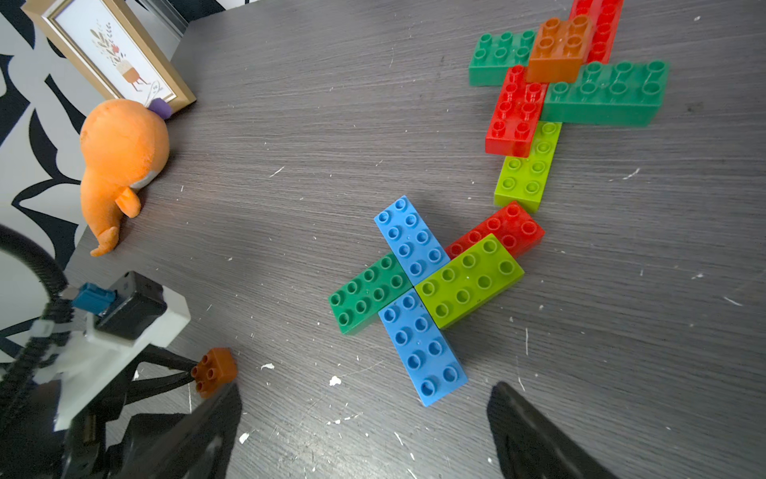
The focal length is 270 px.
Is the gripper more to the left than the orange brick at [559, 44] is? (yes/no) yes
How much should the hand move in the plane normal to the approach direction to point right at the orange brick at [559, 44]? right: 130 millimetres; up: 119 millimetres
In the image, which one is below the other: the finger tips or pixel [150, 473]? pixel [150, 473]
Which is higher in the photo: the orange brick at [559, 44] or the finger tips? the orange brick at [559, 44]
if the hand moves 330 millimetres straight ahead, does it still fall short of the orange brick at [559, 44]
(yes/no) no
